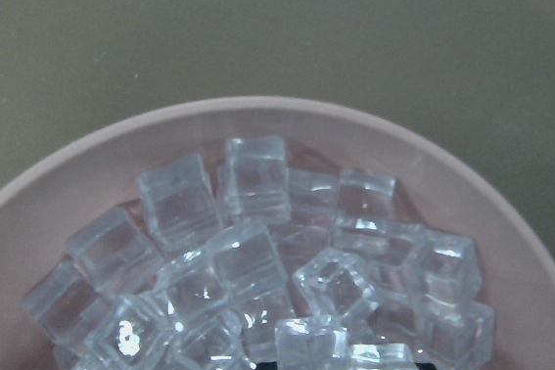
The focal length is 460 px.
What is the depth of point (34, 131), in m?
0.212
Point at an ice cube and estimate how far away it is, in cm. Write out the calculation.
Location: (311, 343)
Endpoints: (276, 345), (346, 345)
Apparent size = 346 - 276 = 70 px
Actual size ≈ 2.4 cm
Distance = focal length × actual size / apparent size = 460 × 2.4 / 70 = 15.8 cm
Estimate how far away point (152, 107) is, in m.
0.220
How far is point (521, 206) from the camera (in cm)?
24.0
